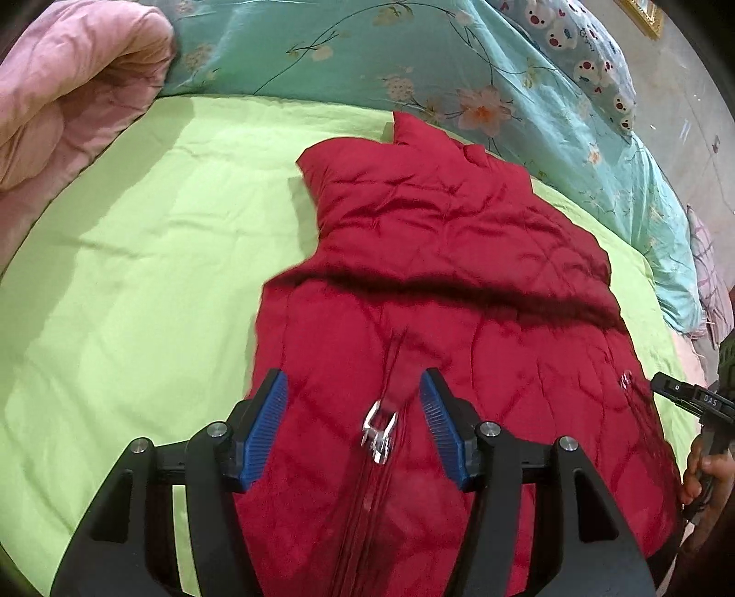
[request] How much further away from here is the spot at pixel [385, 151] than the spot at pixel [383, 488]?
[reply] Around 0.110 m, I think.
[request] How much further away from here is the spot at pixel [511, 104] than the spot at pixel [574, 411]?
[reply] Around 0.153 m, I think.
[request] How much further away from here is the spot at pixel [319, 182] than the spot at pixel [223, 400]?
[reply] Around 0.083 m, I think.
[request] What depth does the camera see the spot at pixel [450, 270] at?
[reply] About 0.188 m from the camera.
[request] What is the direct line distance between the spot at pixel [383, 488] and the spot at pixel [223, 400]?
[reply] approx 0.107 m
